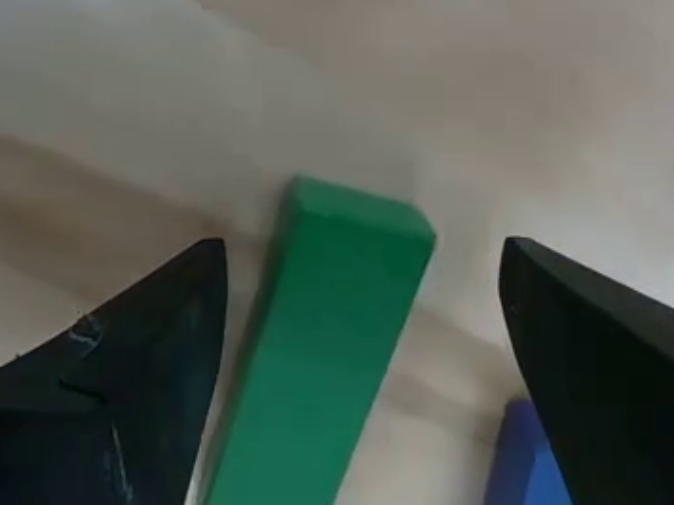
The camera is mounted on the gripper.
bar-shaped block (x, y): (333, 329)
